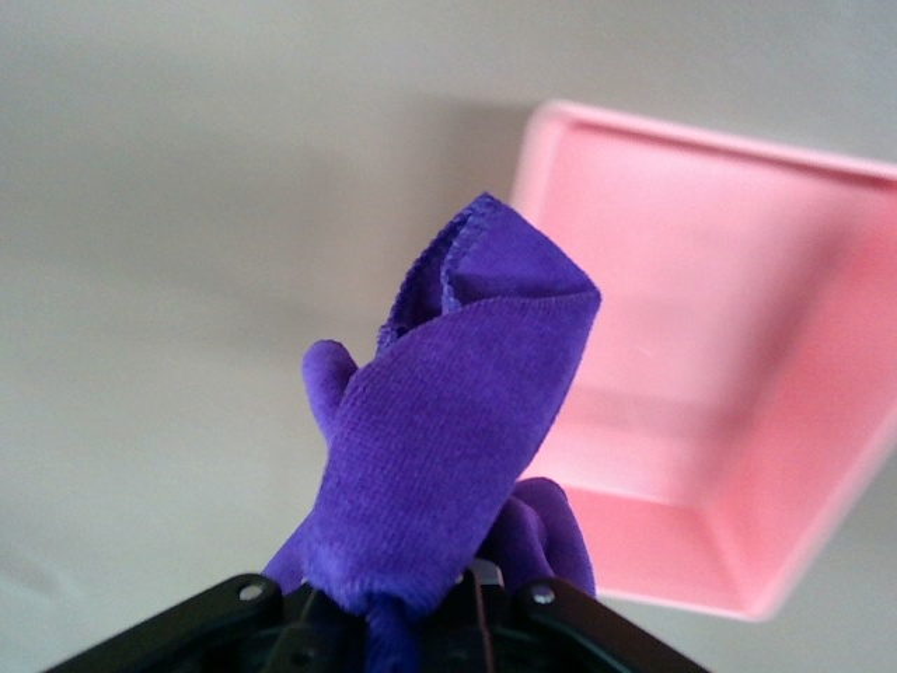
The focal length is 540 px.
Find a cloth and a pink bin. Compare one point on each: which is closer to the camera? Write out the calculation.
Cloth: at (430, 428), depth ≈ 11.3 cm
Pink bin: at (726, 421), depth ≈ 43.5 cm
Depths: 11.3 < 43.5
Closer: cloth
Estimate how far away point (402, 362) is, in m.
0.121
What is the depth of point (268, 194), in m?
0.375
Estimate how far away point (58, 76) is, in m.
0.349
